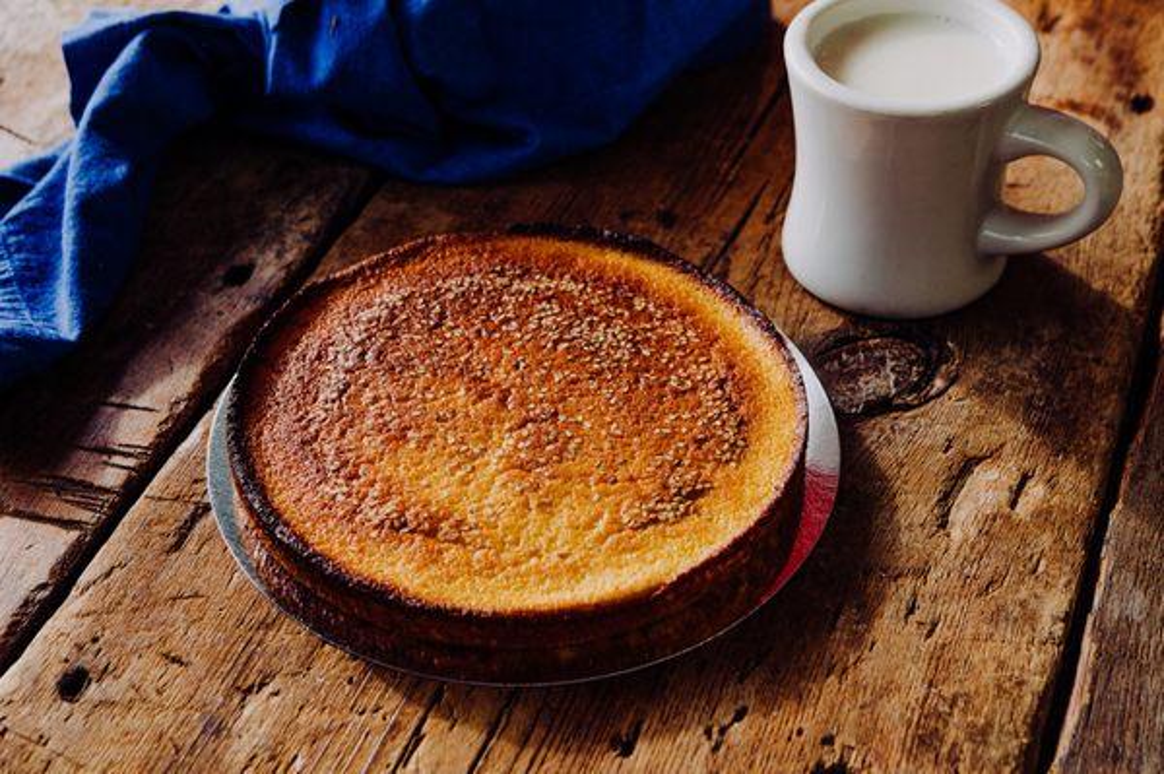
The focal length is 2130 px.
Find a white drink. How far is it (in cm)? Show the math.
Location: (912, 57)
Edges: (815, 51), (1009, 64)
Size in the image = √((1009 − 815)² + (64 − 51)²) = 194 px
Actual size ≈ 7.1 cm
Distance from the camera = focal length × actual size / size in the image = 2130 × 7.1 / 194 = 78.0 cm
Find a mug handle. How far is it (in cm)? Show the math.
Location: (1077, 158)
Edges: (1017, 253), (1083, 123)
Size in the image = √((1083 − 1017)² + (253 − 123)²) = 146 px
Actual size ≈ 5.2 cm
Distance from the camera = focal length × actual size / size in the image = 2130 × 5.2 / 146 = 75.9 cm
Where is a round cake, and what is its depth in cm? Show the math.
Location: (518, 451)
Edges: (231, 451), (802, 451)
Size in the image = 802 − 231 = 571 px
Actual size ≈ 19.1 cm
Distance from the camera = focal length × actual size / size in the image = 2130 × 19.1 / 571 = 71.2 cm
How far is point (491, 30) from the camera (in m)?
0.86
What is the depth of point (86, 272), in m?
0.81
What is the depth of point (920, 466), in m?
0.75
